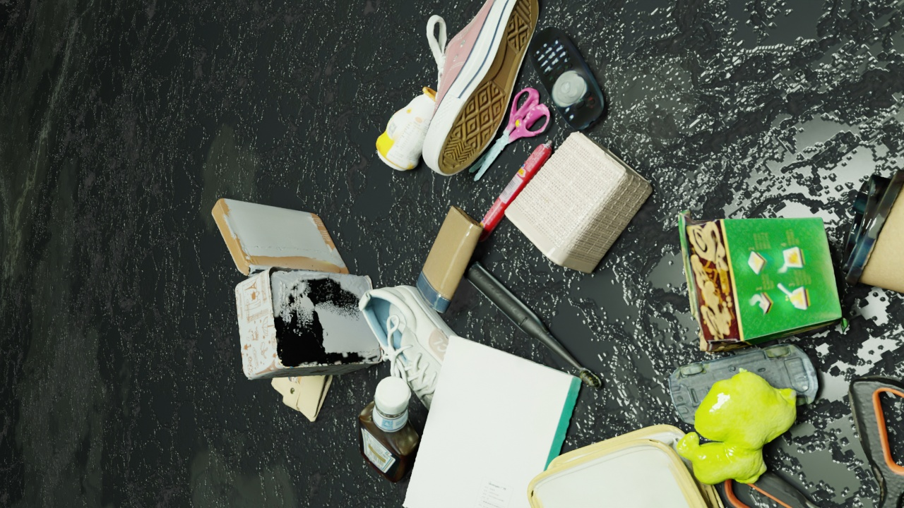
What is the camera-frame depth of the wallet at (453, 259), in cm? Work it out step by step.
Opposite edges: (468, 215), (428, 302)
Real span across the view ≈ 11.7 cm
Span in pixels = √((468 - 428)² + (302 - 215)²) = 96 px
Focal length ≈ 650 px
Distance from the camera = focal length · real span / span in pixels = 650 · 11.7 / 96 = 79.2 cm
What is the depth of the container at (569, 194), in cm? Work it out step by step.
Opposite edges: (618, 157), (542, 253)
Real span across the view ≈ 12.5 cm
Span in pixels = √((618 - 542)² + (253 - 157)²) = 122 px
Distance from the camera = focal length · real span / span in pixels = 650 · 12.5 / 122 = 66.6 cm
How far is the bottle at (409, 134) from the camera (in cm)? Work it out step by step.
Opposite edges: (425, 86), (401, 171)
Real span across the view ≈ 11.5 cm
Span in pixels = √((425 - 401)² + (171 - 86)²) = 88 px
Distance from the camera = focal length · real span / span in pixels = 650 · 11.5 / 88 = 84.9 cm
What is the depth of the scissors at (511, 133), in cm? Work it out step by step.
Opposite edges: (533, 88), (475, 181)
Real span across the view ≈ 13.2 cm
Span in pixels = √((533 - 475)² + (181 - 88)²) = 110 px
Distance from the camera = focal length · real span / span in pixels = 650 · 13.2 / 110 = 78.0 cm
